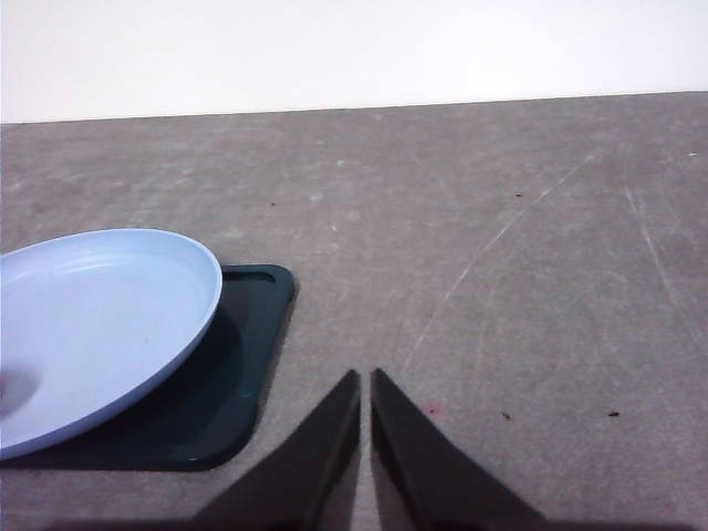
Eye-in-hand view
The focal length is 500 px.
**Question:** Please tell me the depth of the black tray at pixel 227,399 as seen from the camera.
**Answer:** 27.0 cm

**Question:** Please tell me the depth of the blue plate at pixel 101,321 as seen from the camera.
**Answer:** 32.6 cm

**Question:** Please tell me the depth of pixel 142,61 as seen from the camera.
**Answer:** 69.6 cm

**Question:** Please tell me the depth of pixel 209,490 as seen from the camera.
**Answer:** 23.1 cm

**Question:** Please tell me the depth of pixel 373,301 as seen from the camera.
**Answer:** 34.2 cm

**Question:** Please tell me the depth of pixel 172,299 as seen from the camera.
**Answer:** 33.5 cm

